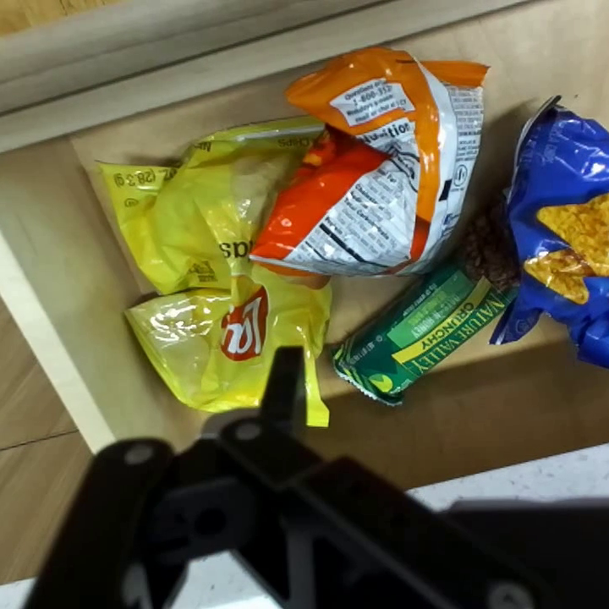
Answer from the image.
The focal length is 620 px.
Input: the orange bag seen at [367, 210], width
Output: 6.6 centimetres
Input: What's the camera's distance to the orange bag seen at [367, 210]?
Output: 24.4 centimetres
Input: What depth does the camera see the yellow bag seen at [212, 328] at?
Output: 30.5 centimetres
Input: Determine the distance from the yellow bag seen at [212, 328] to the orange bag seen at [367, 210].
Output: 10.8 centimetres
